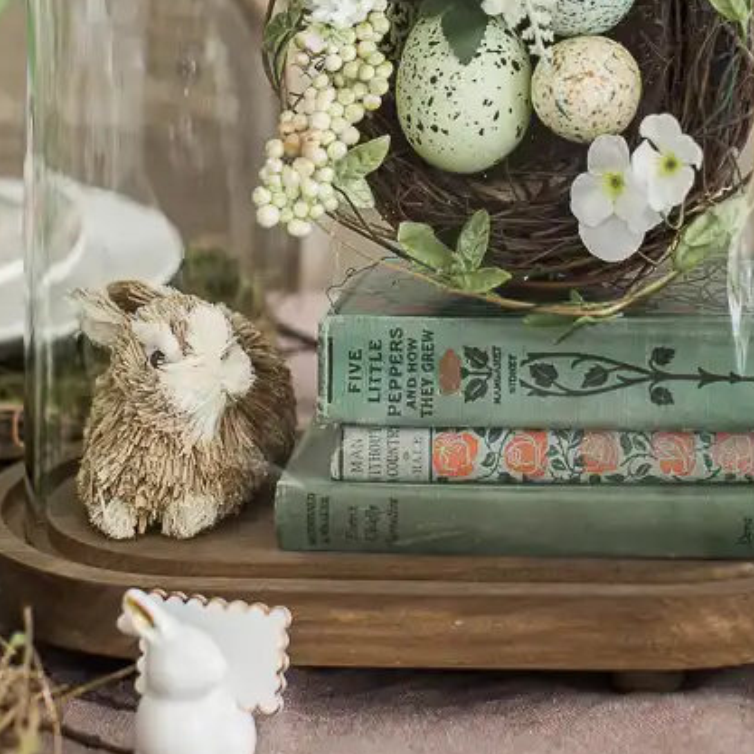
true width of the sisal bunny figurine at (178, 411) (centimetres) = 8
distance from the glass cloche at (463, 17) to the wooden base tray at (451, 595) (centimetres) = 21
